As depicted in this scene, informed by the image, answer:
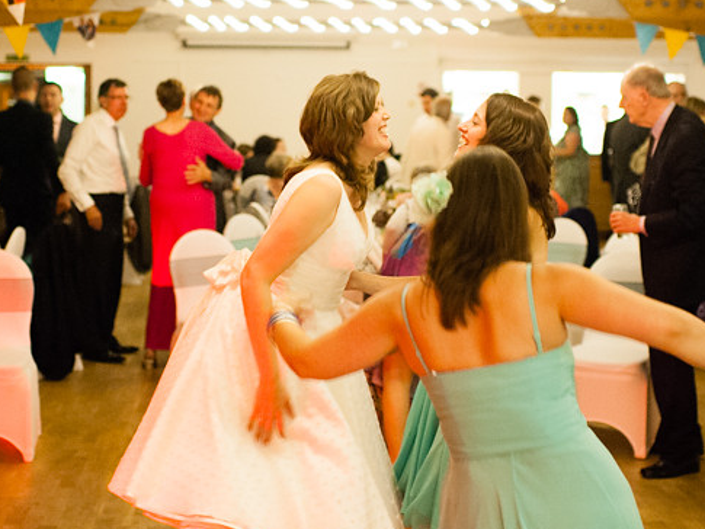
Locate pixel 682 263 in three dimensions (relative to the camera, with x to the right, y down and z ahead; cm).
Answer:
(125, 0, 454)

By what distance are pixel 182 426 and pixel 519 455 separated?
0.83 metres

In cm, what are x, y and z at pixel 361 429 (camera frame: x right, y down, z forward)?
(2, 35, 257)

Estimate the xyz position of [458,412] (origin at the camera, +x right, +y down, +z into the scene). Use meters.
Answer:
(0.18, 0.25, 2.04)

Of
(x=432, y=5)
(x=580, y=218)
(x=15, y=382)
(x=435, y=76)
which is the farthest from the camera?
(x=435, y=76)

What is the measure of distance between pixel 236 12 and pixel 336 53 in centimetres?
143

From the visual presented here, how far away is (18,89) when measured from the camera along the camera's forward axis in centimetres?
645

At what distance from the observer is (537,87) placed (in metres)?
16.1

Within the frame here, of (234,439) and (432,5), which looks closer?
(234,439)

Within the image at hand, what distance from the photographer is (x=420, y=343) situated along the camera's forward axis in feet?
6.69

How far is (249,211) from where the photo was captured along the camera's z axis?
7.83 meters

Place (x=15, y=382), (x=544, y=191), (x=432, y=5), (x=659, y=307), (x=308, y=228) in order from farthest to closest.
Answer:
1. (x=432, y=5)
2. (x=15, y=382)
3. (x=544, y=191)
4. (x=308, y=228)
5. (x=659, y=307)

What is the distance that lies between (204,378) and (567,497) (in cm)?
89

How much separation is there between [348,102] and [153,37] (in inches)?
524

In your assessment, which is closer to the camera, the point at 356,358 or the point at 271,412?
the point at 356,358

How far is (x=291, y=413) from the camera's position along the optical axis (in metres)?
2.51

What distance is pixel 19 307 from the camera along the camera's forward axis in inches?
193

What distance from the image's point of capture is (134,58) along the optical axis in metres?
15.5

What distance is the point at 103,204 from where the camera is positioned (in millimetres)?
6647

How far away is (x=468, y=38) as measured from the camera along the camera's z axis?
1573cm

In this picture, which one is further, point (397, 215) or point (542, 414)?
point (397, 215)

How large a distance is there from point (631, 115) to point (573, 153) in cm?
681

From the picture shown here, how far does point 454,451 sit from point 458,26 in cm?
1169
